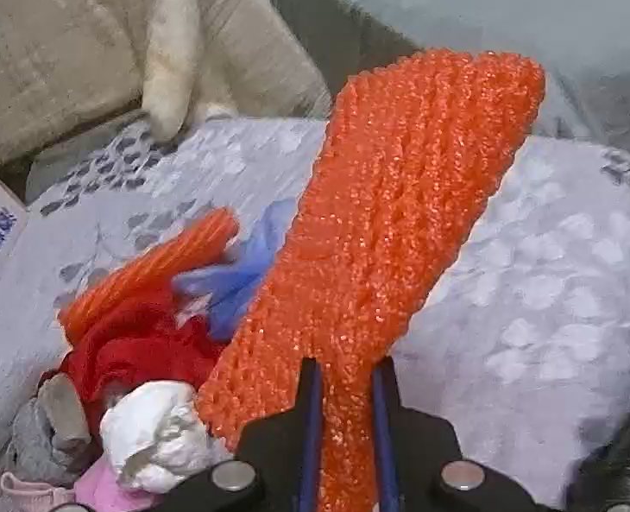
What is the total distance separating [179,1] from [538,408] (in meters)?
0.499

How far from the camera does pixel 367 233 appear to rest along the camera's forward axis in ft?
0.439

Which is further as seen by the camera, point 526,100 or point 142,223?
point 142,223

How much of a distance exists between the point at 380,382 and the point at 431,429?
0.78 inches

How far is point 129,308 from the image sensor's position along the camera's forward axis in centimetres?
29.4

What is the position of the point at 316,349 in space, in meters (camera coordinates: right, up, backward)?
(0.000, -0.022, -0.125)

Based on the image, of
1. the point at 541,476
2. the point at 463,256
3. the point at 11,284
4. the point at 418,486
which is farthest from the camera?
the point at 11,284

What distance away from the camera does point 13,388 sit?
12.90 inches

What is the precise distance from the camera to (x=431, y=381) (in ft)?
0.852

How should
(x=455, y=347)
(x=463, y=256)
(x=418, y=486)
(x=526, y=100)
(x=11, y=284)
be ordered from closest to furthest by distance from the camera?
(x=418, y=486) → (x=526, y=100) → (x=455, y=347) → (x=463, y=256) → (x=11, y=284)

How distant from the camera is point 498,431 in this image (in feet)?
0.739

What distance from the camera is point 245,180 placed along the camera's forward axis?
0.458 meters

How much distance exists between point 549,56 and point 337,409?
644mm

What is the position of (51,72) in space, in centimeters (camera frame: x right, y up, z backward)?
(-32.1, 21.8, -55.5)

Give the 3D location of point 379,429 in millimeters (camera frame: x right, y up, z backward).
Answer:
(12, -33, -95)

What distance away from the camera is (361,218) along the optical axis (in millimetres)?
137

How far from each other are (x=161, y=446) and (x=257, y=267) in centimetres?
11.0

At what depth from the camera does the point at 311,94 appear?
0.708m

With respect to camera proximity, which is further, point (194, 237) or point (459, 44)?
point (459, 44)

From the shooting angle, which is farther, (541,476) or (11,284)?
(11,284)

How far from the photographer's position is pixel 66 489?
0.747 feet

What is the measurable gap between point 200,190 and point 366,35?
756mm

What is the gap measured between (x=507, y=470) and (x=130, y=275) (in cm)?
23.2
